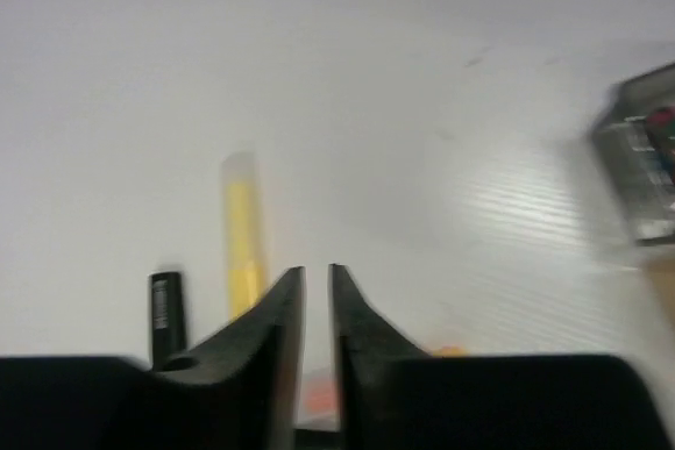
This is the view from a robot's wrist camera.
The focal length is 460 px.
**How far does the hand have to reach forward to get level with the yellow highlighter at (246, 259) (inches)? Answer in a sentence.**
Counting only the direction the gripper points, the yellow highlighter at (246, 259) is ahead of the jaw tips by 3 in.

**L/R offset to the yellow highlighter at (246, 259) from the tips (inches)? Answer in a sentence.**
In the left-right direction, the yellow highlighter at (246, 259) is displaced from the claw by 2 in to the left.

